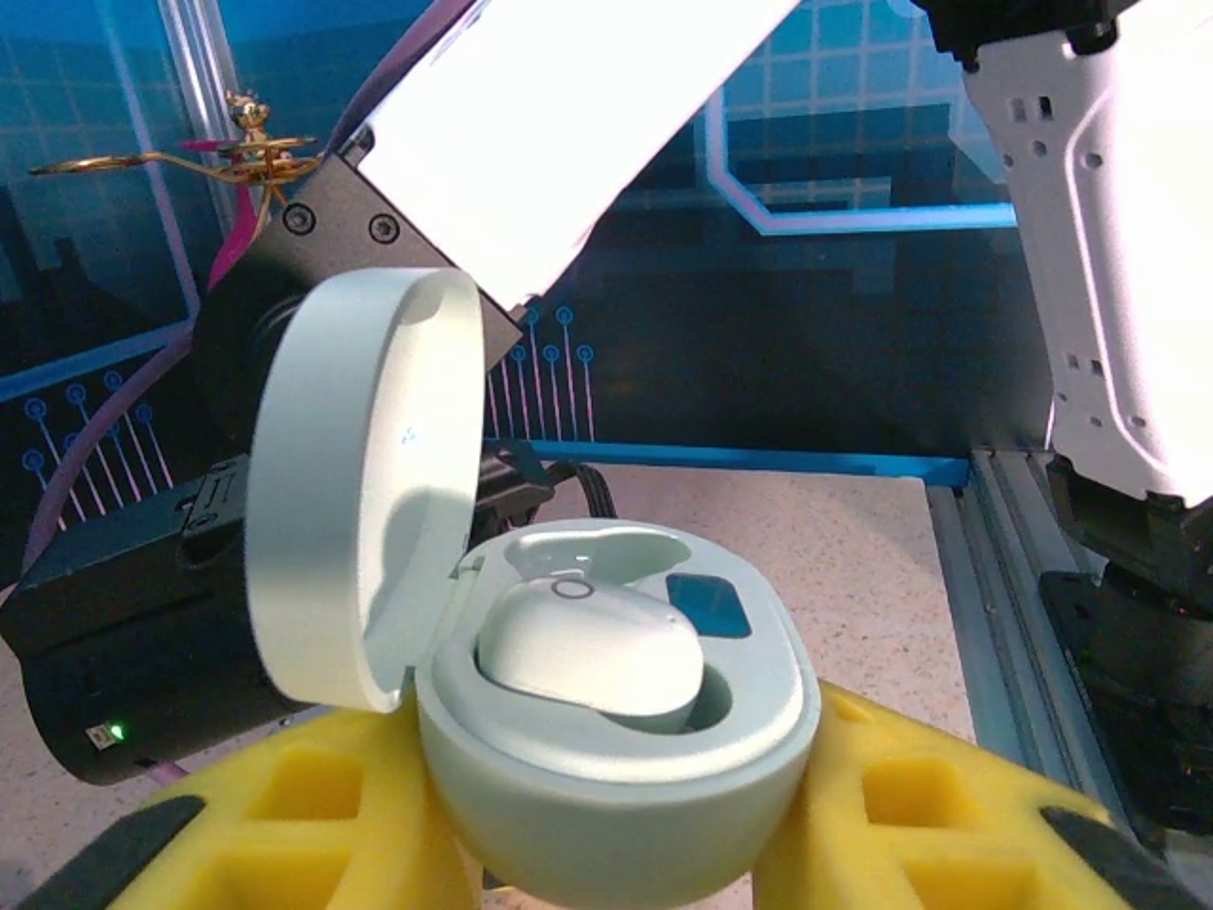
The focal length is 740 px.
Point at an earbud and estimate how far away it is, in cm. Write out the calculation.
Location: (571, 639)
Opposite edges: (490, 614), (702, 679)
Span in the image = sqrt((702 - 490)**2 + (679 - 614)**2) = 222 px
Physical span ~ 2.1 cm
Depth = focal length * physical span / span in the image = 740 * 2.1 / 222 = 7.0 cm
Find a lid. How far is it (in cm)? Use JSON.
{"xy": [364, 465], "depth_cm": 5.2}
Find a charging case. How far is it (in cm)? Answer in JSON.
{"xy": [592, 806], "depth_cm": 5.5}
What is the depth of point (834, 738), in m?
0.07
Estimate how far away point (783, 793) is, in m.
0.06
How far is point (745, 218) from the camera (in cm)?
64.7
